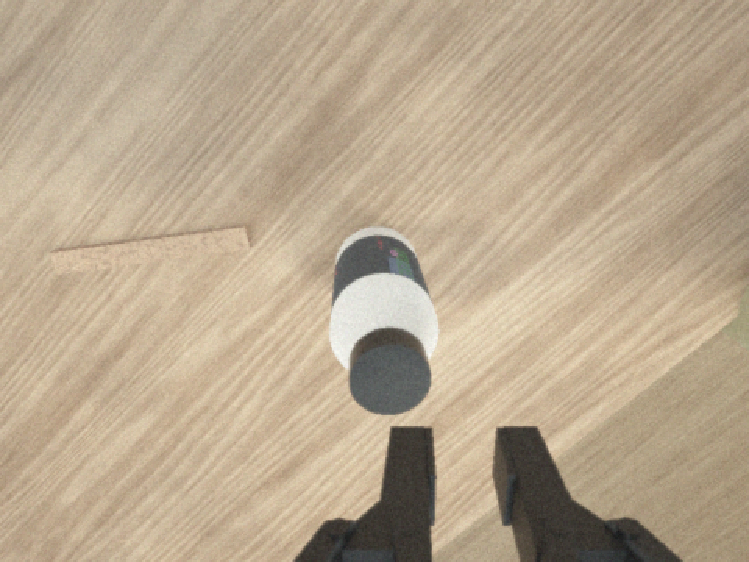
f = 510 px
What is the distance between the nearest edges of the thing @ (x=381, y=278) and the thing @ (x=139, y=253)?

~0.05 metres.

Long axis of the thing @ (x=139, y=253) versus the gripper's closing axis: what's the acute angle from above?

~6°.

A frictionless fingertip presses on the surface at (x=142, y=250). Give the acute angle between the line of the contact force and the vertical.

~1°.

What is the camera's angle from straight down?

~23°.

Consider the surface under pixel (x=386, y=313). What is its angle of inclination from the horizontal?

~66°.

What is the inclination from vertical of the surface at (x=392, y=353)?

~88°.

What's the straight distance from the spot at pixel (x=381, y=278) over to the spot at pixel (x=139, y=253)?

~0.14 metres.

